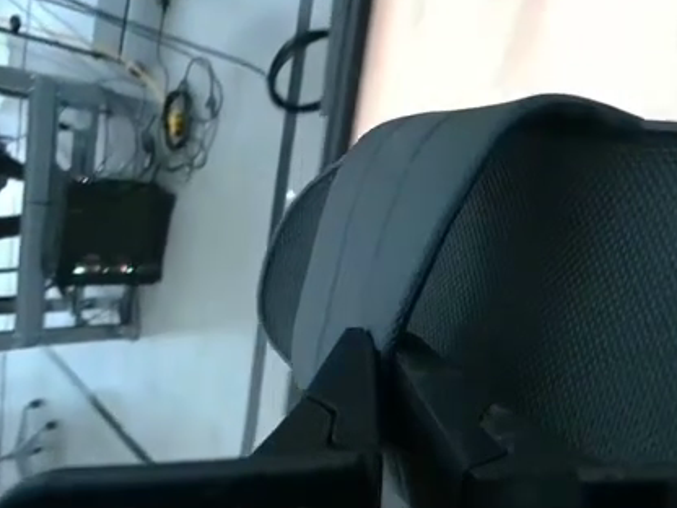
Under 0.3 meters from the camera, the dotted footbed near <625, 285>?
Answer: yes
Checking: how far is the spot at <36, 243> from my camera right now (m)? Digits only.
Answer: 2.24
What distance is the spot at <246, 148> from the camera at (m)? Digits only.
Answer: 2.01
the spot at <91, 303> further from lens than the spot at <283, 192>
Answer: yes
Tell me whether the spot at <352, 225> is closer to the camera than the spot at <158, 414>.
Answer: yes
